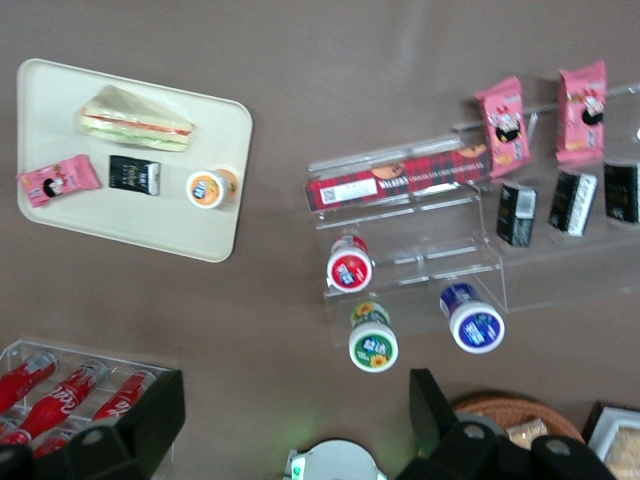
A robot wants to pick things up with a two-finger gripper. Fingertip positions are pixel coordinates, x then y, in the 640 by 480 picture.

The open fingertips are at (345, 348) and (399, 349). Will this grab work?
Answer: Yes

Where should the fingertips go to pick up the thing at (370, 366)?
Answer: [[340, 340], [403, 335]]

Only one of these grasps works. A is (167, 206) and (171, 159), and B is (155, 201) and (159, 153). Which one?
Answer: B

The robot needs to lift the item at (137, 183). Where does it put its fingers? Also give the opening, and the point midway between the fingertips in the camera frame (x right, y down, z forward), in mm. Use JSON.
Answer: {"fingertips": [[136, 195], [140, 151]], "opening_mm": 74, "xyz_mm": [-308, -111, 634]}

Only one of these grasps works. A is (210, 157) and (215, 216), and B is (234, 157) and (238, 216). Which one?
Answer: A

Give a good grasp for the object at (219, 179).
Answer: [[204, 164], [220, 211]]

